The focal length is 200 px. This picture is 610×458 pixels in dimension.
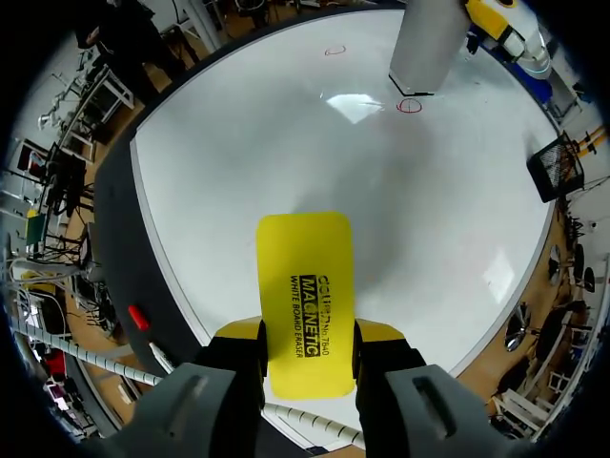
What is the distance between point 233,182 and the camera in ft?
0.622

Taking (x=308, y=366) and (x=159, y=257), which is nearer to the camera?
(x=308, y=366)

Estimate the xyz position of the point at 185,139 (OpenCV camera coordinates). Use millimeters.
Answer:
(-167, -126, 210)

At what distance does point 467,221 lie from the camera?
15.9cm

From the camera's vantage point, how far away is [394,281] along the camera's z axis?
0.523ft

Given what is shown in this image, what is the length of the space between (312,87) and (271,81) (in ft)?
0.199

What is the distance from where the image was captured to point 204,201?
0.624ft

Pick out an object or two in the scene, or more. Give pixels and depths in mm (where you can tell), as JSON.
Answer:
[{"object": "probe", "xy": [428, 43]}, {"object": "eraser", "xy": [306, 297], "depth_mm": 91}]

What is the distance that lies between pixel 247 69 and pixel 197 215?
239 mm

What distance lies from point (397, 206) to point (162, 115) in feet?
1.257

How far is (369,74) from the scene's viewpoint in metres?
0.198

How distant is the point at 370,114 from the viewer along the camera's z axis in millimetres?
187

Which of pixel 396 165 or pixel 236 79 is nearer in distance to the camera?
pixel 396 165

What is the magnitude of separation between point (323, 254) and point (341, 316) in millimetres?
32

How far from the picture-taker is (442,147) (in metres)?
0.173

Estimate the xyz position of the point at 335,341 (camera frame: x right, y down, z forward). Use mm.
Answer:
(13, 53, 89)

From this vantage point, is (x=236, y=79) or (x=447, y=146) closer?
(x=447, y=146)

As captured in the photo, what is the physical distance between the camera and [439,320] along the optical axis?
0.148 metres
